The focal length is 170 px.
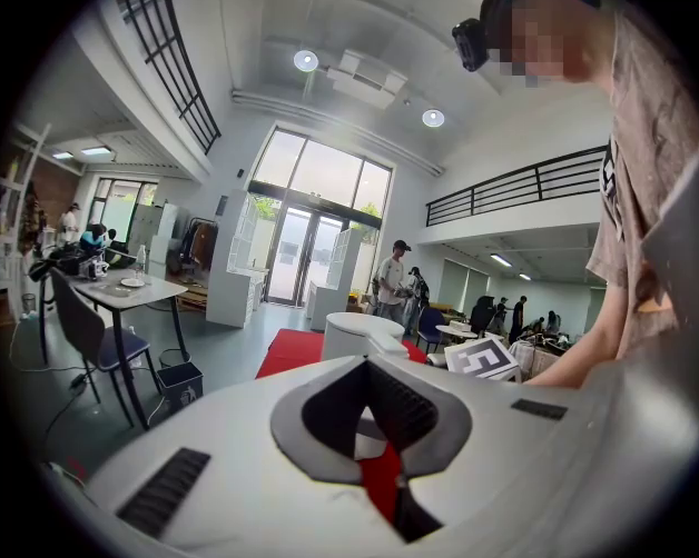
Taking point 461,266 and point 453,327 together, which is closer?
point 453,327

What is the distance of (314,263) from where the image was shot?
3.574 meters

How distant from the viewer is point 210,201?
2.504m

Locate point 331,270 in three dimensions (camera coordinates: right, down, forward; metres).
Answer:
(-0.345, -0.157, 3.136)

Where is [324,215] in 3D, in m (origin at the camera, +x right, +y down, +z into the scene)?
(-0.560, -1.408, 3.532)

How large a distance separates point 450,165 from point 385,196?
1961 millimetres

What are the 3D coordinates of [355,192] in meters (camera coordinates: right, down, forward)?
(0.128, -2.023, 3.647)

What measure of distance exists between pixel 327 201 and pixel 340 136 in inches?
64.09

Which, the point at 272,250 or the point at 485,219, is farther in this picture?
the point at 272,250

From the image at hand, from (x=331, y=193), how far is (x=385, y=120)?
2434mm

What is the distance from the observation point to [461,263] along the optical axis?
183.70 inches

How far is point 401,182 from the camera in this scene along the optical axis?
3.770 metres

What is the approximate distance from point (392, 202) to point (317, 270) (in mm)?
2396

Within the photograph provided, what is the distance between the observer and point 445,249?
440.0 cm

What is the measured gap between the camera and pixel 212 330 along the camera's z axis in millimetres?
1588

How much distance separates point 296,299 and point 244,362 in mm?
2248

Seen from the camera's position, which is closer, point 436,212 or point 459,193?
point 459,193

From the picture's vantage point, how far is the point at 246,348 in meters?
1.492

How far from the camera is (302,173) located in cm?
331.3

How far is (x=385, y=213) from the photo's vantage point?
3.751 meters

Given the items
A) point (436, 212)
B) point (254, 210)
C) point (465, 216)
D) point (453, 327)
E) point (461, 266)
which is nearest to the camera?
point (453, 327)

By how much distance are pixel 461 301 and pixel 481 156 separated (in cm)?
435.1

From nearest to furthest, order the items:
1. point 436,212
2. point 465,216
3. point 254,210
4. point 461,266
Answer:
point 254,210
point 465,216
point 436,212
point 461,266
